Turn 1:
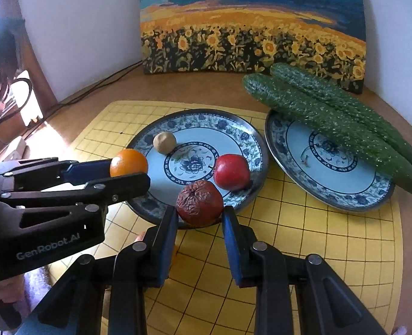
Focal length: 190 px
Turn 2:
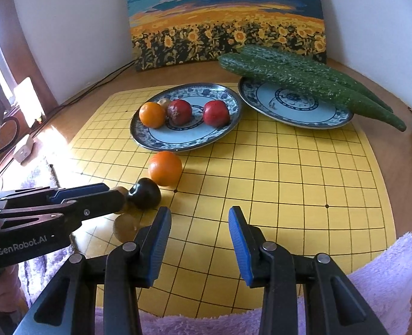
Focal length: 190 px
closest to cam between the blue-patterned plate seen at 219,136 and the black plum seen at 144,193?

The black plum

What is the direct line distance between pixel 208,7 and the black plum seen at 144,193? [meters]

0.419 metres

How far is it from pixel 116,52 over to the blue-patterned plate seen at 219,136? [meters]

0.484 metres

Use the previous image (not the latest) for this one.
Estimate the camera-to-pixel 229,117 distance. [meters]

0.204 metres

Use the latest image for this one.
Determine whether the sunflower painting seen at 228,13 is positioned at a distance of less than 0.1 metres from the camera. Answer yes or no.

No

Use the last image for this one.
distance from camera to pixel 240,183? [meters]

0.164 metres

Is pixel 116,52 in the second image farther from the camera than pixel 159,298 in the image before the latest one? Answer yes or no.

Yes

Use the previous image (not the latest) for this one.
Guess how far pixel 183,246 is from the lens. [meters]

0.134 metres

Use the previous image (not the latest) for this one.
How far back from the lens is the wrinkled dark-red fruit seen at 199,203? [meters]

0.102 metres

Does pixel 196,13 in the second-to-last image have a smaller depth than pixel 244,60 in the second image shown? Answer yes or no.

No

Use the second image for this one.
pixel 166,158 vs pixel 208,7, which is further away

Pixel 208,7

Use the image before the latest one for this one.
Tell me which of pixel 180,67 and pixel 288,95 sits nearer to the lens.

Pixel 288,95

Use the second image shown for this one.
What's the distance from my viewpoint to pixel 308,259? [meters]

0.071 metres

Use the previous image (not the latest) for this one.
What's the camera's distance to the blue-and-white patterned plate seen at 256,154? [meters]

0.171 metres

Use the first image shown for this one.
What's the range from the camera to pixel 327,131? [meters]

0.149 metres

